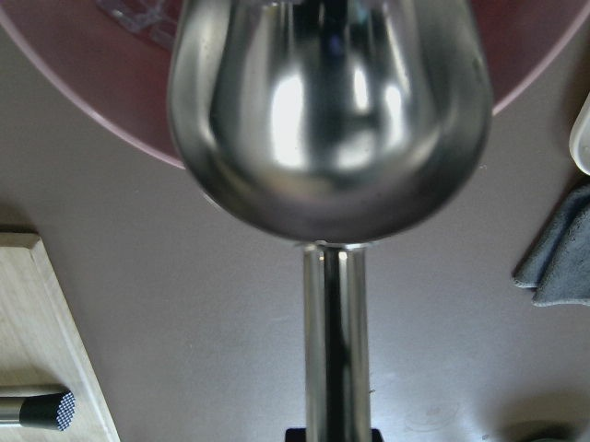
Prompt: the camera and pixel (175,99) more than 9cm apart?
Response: yes

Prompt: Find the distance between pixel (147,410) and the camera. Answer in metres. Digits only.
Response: 0.443

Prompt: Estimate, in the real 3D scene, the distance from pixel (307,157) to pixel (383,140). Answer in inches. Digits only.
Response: 0.9

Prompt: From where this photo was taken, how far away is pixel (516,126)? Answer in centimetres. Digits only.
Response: 26.7

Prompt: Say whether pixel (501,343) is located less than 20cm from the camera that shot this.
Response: no

